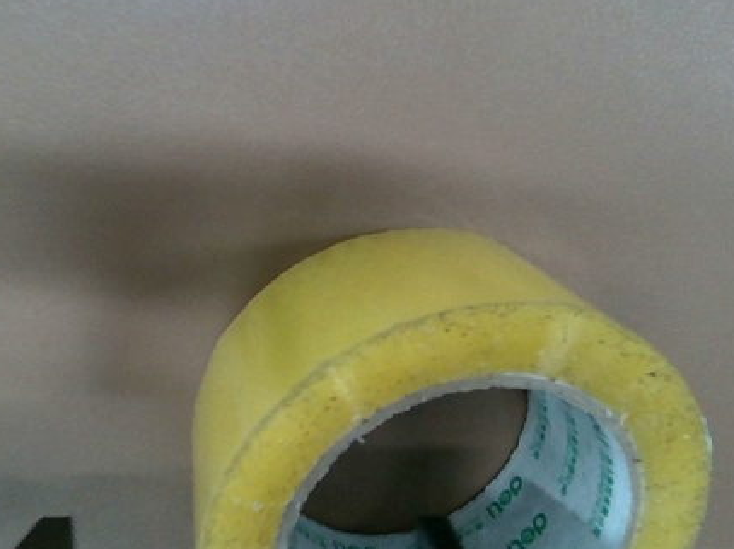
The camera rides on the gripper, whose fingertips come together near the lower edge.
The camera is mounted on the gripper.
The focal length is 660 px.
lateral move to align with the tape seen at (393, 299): right: 30 mm
